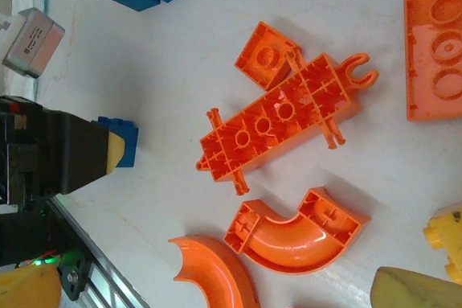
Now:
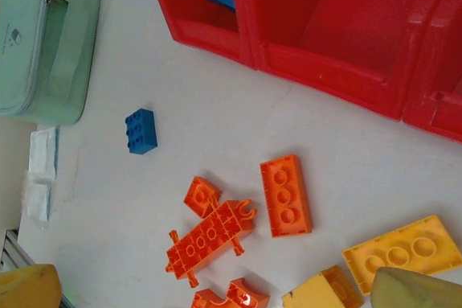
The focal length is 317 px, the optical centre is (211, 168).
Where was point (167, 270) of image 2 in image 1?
[199, 168]
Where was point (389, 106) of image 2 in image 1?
out of view
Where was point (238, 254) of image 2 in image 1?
[332, 146]
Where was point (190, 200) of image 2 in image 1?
[247, 63]
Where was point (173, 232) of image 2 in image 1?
[215, 110]
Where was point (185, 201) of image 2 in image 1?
[237, 64]
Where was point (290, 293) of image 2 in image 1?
[454, 214]
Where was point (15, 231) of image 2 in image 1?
hidden
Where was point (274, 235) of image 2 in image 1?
[411, 116]
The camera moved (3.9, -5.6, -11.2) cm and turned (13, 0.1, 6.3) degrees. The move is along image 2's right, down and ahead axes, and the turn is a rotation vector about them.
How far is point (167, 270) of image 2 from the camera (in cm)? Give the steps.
Match in image 1: (199, 168)
Lens distortion: small
Without the rotation = (199, 168) rotated by (-13, -0.1, -6.3) degrees = (202, 242)
Shift in x = 202 − 167 = 35 px
Pixels from centre = 202 − 211 = -9 px
Depth = (focal length × move right − pixels from centre × move ahead) ÷ shift = (317 × 3.9 − (-9) × (-11.2)) ÷ 35 = (1236.3 − 100.8) ÷ 35 = 1135.5 ÷ 35 = 32.4 cm
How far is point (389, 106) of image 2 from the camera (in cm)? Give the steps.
Match in image 1: out of view, so can't triangulate
Depth by eye ≈ 18.8 cm
